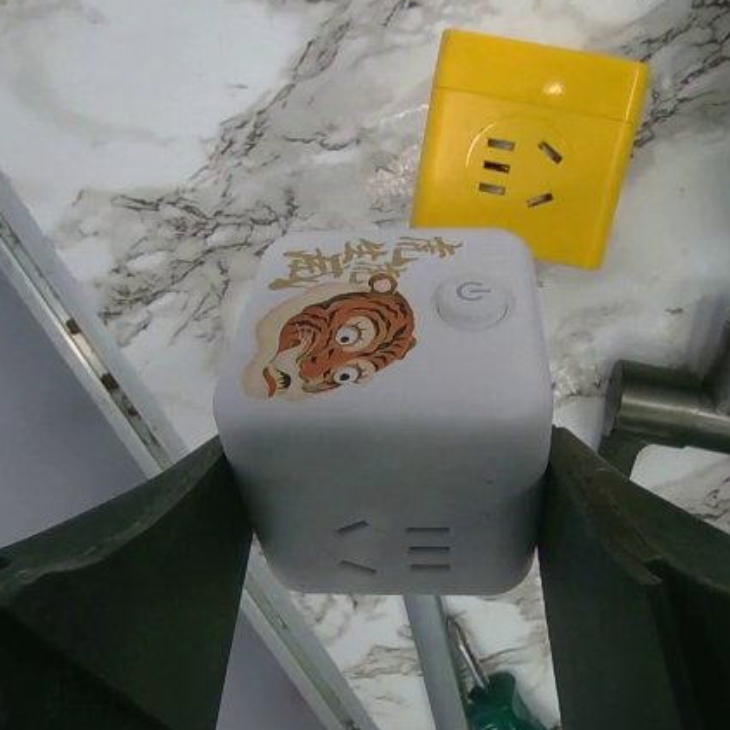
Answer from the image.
**Question:** How far away from the viewer does the yellow cube socket @ (x=533, y=123) sit? Round it.
**Answer:** 19 cm

**Question:** How wide is the white cube socket @ (x=383, y=391), for grasping purposes? Round it.
**Answer:** 5 cm

**Question:** How far off is the white cube socket @ (x=383, y=391) from the yellow cube socket @ (x=533, y=123)? Round it.
**Answer:** 11 cm

